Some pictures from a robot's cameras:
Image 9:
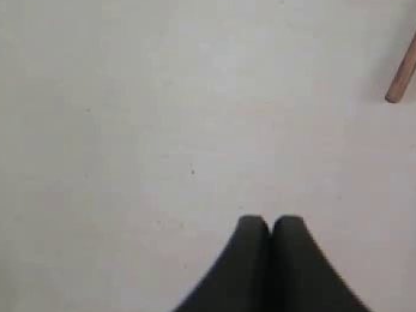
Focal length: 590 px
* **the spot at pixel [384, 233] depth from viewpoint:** 27.1 cm
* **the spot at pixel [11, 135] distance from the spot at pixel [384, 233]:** 19.5 cm
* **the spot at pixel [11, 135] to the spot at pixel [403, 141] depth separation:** 5.6 cm
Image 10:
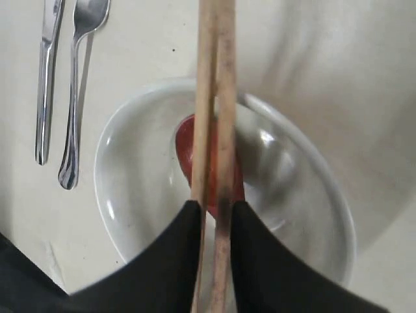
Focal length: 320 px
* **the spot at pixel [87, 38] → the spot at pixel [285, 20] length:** 13.1 cm
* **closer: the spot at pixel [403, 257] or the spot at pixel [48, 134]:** the spot at pixel [403, 257]
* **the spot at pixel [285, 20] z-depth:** 15.1 cm
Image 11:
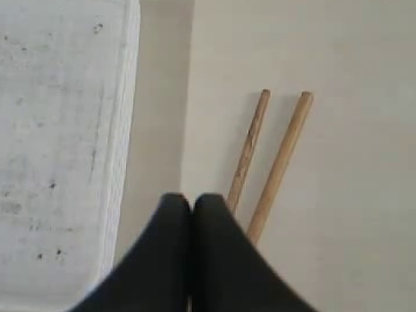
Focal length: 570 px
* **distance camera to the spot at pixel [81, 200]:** 34.8 cm
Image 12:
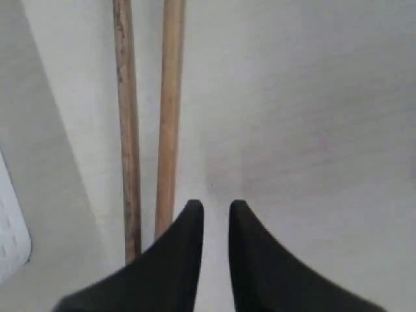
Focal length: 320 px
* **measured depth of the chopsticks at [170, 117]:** 14.2 cm
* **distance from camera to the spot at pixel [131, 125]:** 14.6 cm
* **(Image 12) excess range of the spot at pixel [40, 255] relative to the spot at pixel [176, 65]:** 2.6 cm
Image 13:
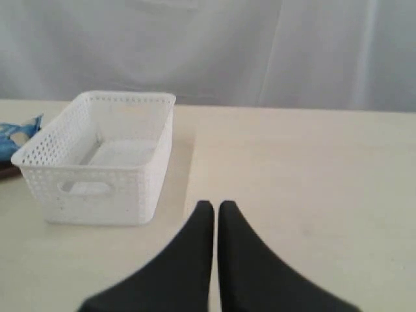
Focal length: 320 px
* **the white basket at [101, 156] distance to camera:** 50.2 cm
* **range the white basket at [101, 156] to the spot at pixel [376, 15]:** 84.5 cm
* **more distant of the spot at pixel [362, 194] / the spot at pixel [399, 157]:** the spot at pixel [399, 157]
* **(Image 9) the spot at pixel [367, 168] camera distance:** 26.9 cm
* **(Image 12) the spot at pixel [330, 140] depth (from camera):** 13.9 cm
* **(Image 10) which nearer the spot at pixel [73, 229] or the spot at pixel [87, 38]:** the spot at pixel [87, 38]
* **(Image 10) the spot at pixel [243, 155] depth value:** 18.2 cm
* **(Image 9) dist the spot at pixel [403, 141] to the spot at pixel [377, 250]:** 5.2 cm
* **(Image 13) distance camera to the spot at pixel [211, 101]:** 108.7 cm
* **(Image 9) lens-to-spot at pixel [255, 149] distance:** 28.4 cm
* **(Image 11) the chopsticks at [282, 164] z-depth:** 35.6 cm
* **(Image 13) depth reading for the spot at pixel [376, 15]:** 90.6 cm
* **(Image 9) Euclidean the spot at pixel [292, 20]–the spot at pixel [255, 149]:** 6.4 cm
